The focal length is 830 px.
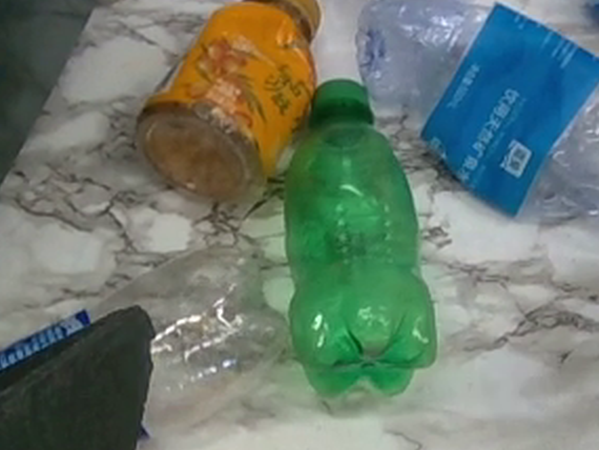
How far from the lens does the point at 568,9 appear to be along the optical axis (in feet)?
1.57

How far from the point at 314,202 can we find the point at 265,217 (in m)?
0.06

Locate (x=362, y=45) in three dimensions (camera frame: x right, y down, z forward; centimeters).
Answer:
(3.2, -8.9, 40.7)

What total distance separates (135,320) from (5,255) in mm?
268

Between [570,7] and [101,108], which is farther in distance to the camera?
[570,7]

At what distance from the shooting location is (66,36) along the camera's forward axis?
1.397 ft

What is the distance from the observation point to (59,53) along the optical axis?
42.4 centimetres

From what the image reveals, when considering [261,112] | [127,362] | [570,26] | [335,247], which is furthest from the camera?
[570,26]

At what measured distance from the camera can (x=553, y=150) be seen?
15.05 inches

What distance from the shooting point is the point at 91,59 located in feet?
1.47

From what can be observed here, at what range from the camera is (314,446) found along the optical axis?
36.1 centimetres

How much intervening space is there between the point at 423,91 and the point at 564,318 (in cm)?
13.1

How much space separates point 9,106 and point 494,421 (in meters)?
0.26

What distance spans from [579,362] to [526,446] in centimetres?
5.0

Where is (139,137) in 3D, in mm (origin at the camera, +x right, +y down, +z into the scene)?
(-70, -39, 385)

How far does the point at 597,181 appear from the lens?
39.0 centimetres

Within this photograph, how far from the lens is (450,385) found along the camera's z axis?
37.5 cm

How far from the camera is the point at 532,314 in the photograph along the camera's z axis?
0.39m

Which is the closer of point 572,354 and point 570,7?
point 572,354

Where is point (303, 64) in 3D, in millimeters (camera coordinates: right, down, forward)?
(3, -79, 409)

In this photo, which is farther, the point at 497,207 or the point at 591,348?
the point at 497,207

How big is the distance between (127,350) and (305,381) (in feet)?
0.78

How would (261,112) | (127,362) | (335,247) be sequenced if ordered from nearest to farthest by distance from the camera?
(127,362), (335,247), (261,112)
